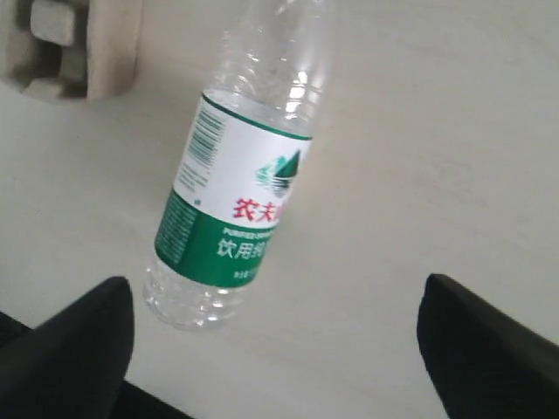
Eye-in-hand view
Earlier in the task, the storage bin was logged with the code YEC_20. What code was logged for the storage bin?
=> The storage bin was logged with the code YEC_20.
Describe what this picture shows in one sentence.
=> A clear plastic bottle with a green and white label lies on a pale surface, with part of a light brown molded object at the top left and two dark gripper fingers at the lower edges.
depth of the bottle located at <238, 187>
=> 0.210 m
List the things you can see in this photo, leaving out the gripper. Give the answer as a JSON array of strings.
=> ["clear plastic bottle with a green and white label", "light brown molded object", "pale surface"]
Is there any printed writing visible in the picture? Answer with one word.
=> Yes
